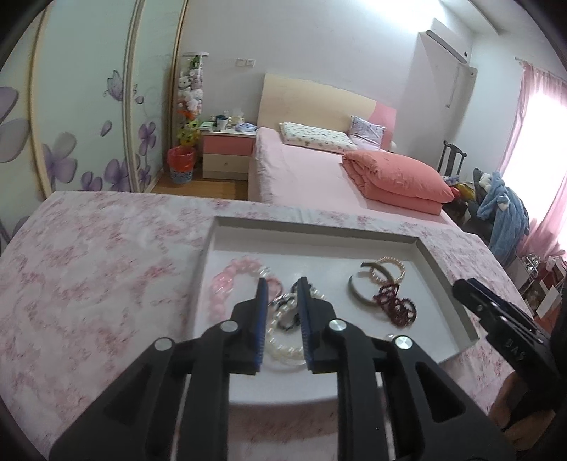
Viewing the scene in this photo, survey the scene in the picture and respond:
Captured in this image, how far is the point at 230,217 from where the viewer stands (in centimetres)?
26.5

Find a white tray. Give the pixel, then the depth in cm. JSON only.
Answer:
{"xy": [446, 283], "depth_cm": 24.9}

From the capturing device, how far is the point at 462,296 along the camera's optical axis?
135 millimetres

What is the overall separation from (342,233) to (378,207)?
983 mm

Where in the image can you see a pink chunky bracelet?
(226, 279)

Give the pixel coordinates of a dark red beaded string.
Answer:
[395, 305]

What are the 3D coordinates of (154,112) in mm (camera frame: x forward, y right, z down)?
(1376, -1059, -980)

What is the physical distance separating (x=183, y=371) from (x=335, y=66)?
239.2 cm

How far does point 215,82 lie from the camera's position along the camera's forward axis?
1.64m

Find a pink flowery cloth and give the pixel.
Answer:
(88,266)

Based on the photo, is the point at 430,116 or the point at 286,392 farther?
the point at 430,116

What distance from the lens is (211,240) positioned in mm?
247

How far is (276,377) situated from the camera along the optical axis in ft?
0.52

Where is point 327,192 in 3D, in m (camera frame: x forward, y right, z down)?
(1.151, 0.240, -0.210)

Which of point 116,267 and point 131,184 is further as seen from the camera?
point 131,184

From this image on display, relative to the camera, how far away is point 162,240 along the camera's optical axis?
256 millimetres

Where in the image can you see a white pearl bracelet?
(281,349)

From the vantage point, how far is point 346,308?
22.9 centimetres

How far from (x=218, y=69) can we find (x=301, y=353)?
87.59 inches

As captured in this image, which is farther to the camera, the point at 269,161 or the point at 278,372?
the point at 269,161

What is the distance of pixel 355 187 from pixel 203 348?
1358 mm

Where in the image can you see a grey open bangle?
[356, 293]

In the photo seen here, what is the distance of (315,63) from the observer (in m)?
1.63
